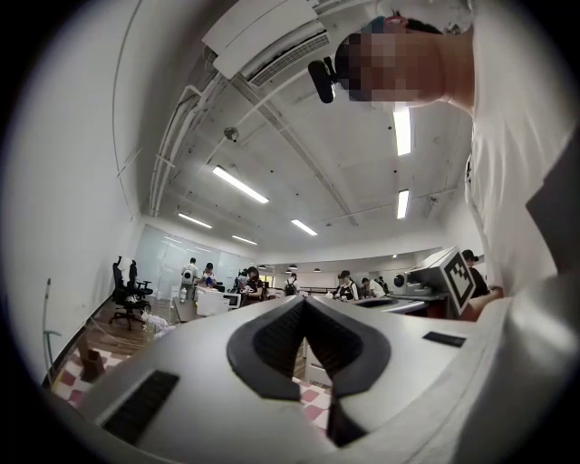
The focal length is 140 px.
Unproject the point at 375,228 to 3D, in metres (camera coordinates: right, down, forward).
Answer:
(2.555, 0.006, 4.260)

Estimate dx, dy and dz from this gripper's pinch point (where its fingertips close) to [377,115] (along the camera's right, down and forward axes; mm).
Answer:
(1109, -1675, 1360)

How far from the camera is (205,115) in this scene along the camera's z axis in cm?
134.9

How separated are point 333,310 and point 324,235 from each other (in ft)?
16.79

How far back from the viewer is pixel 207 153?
7.975 ft

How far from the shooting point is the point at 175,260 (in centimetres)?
363.5

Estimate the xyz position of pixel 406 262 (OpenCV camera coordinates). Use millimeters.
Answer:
(3854, 1218, 4140)

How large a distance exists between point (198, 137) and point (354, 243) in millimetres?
5100

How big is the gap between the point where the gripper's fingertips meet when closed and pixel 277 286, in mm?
5678

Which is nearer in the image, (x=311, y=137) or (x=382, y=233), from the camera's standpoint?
(x=311, y=137)

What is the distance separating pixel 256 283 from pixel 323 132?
2889mm

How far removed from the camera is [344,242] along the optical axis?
4654 mm

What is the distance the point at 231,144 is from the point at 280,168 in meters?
1.10

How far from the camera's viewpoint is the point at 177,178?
3.08 meters

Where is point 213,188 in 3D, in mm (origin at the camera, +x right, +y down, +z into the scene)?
(-2478, -1177, 3508)

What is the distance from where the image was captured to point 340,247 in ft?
15.33

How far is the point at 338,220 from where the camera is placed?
4710mm

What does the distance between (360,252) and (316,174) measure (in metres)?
2.98

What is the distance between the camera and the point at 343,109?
58.78 inches

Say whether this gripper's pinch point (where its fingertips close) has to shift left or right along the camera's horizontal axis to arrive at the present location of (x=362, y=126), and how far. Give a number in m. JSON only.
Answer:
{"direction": "right", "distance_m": 0.955}

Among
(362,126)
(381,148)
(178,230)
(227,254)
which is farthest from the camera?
(227,254)

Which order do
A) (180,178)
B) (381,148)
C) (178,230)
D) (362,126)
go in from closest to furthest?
(362,126), (381,148), (180,178), (178,230)

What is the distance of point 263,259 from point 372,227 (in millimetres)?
4655

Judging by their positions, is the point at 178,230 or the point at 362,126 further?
the point at 178,230

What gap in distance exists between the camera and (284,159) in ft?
8.50

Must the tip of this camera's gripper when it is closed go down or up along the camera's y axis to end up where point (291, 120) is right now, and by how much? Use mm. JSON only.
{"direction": "up", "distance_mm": 1673}

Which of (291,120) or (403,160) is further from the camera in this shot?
(403,160)
